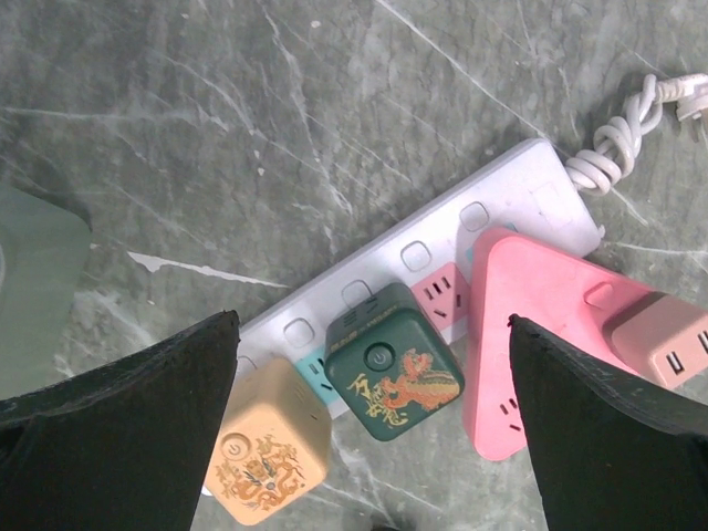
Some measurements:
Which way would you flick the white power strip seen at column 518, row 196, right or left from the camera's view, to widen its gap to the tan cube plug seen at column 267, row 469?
right
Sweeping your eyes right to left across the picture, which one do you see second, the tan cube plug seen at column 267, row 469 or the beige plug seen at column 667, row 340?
the tan cube plug
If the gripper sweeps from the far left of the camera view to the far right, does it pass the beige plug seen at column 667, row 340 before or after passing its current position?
after
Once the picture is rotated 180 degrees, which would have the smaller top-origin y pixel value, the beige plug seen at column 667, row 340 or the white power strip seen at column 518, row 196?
the beige plug
